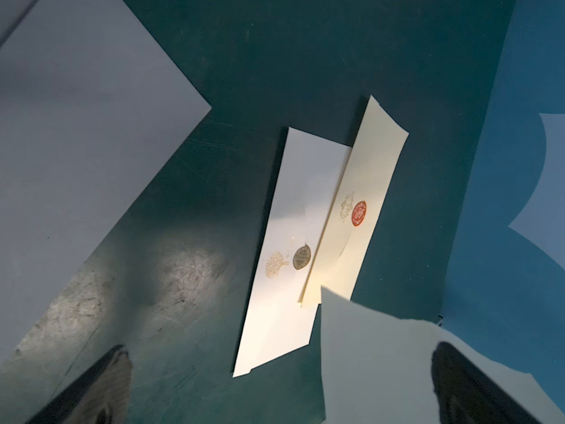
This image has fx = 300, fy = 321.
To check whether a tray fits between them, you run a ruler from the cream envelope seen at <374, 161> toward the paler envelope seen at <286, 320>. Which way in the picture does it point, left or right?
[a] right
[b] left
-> b
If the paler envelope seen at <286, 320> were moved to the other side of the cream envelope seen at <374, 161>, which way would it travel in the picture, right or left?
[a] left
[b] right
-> b
